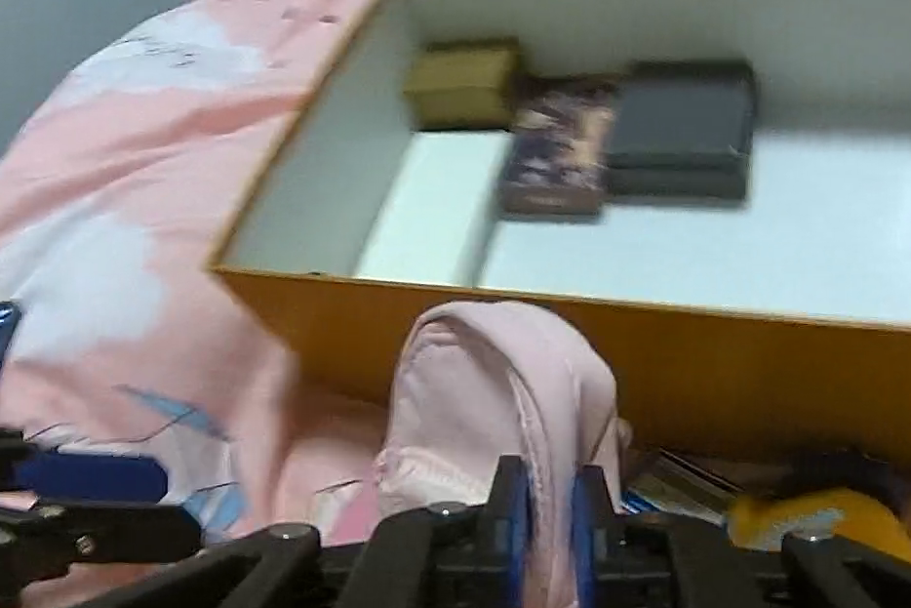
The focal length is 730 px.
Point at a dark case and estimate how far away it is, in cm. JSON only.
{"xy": [682, 131], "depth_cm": 36.1}
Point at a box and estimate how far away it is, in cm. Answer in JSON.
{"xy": [866, 201], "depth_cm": 34.6}
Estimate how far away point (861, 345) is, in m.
0.197
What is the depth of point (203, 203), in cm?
36.2
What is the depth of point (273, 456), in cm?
34.1
